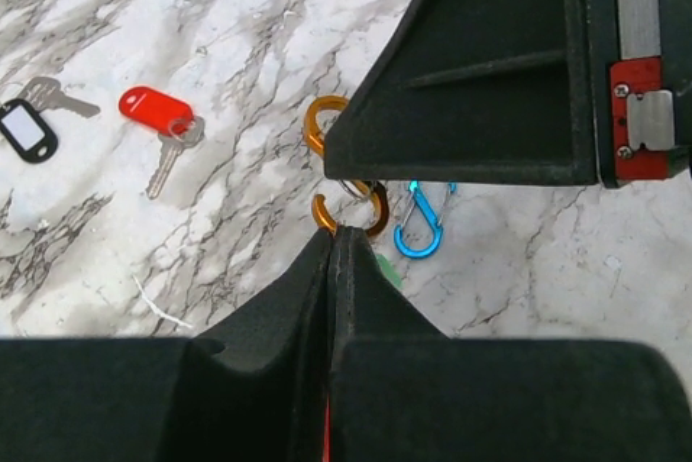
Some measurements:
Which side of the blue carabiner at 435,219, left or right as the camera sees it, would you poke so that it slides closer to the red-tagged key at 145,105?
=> right
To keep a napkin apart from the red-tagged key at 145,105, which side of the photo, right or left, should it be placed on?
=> right
